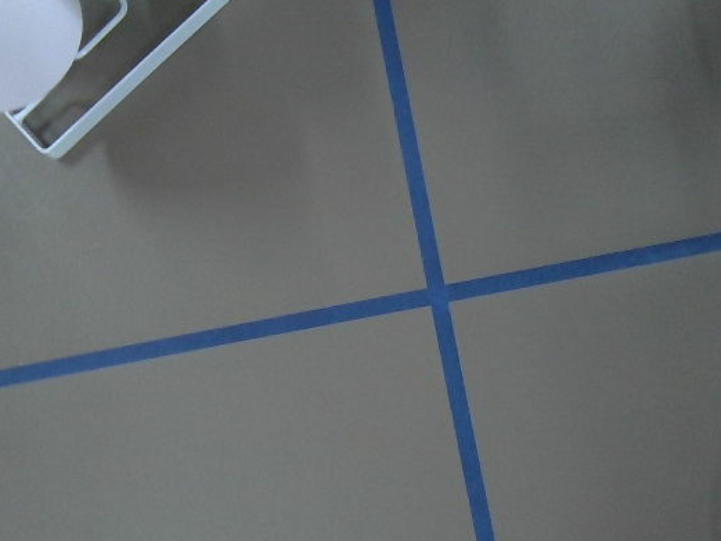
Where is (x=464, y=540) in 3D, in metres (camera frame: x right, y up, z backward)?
(0.056, -0.146, -0.346)

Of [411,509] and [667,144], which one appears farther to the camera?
[667,144]

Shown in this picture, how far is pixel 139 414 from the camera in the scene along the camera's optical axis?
0.354 metres

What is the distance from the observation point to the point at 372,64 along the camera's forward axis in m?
0.383

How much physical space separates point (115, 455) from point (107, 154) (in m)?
0.174

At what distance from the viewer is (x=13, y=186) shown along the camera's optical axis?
14.60 inches

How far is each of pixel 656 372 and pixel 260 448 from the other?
22.3cm

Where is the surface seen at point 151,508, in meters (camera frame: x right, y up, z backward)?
(-0.115, -0.132, -0.347)

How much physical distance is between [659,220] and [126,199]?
30.5 cm

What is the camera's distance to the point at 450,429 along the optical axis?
0.354 meters

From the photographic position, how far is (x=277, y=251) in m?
0.368

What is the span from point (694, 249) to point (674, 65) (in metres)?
0.108

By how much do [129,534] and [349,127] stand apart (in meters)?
0.260

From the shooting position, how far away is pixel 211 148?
376 millimetres

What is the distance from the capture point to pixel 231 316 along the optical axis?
0.362 metres

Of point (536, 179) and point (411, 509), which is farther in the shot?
point (536, 179)

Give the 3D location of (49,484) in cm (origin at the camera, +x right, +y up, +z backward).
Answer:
(-17.4, -12.0, -34.8)

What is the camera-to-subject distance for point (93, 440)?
1.154 ft

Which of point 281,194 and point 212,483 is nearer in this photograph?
point 212,483

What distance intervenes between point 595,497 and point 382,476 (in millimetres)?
116

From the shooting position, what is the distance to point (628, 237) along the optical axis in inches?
14.55
